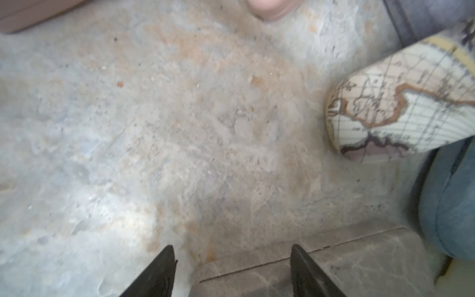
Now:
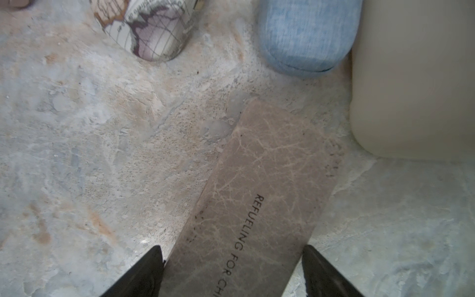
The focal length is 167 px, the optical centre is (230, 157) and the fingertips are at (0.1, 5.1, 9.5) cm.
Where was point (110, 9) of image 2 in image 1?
[365, 113]
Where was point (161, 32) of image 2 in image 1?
[384, 157]
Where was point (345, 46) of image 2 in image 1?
out of view
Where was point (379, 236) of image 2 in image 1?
out of view
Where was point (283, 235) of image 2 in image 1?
out of view
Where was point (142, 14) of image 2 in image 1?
[387, 139]
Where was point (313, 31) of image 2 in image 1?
out of view
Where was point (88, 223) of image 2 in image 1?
[201, 255]
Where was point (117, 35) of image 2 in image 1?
[348, 129]
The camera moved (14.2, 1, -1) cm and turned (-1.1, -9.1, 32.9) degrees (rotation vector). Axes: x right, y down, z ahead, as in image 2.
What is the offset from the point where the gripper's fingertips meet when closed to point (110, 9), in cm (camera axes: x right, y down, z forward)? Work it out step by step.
Same point in image 1: (365, 113)
Lens distortion: small
Without the rotation = (365, 113) rotated by (1.1, 9.1, -32.9) degrees = (359, 19)
Shift in x = 359 − 110 = 249 px
Pixels from centre = 359 − 230 = 129 px
Depth = (focal length × move right − pixels from centre × move ahead) ÷ shift = (167 × 14.2 − 129 × (-1)) ÷ 249 = (2371.4 − (-129)) ÷ 249 = 2500.4 ÷ 249 = 10.0 cm
Right of the camera ≈ -7.1 cm
Down from the camera ≈ -8.3 cm
Offset = (right, down, depth) − fingertips = (-7.1, -8.3, 10.0) − (0.1, 5.1, 9.5) = (-7.2, -13.4, 0.5) cm
Between the fingers? no
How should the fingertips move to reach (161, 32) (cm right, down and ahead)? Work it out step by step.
Same point in image 1: (384, 157)
Lens distortion: small
Without the rotation = (384, 157) rotated by (1.1, 9.1, -32.9) degrees = (409, 46)
Shift in x = 409 − 161 = 248 px
Pixels from centre = 409 − 230 = 179 px
Depth = (focal length × move right − pixels from centre × move ahead) ÷ shift = (167 × 14.2 − 179 × (-1)) ÷ 248 = (2371.4 − (-179)) ÷ 248 = 2550.4 ÷ 248 = 10.3 cm
Right of the camera ≈ -4.3 cm
Down from the camera ≈ -7.2 cm
Offset = (right, down, depth) − fingertips = (-4.3, -7.2, 10.3) − (0.1, 5.1, 9.5) = (-4.4, -12.3, 0.8) cm
Between the fingers? no
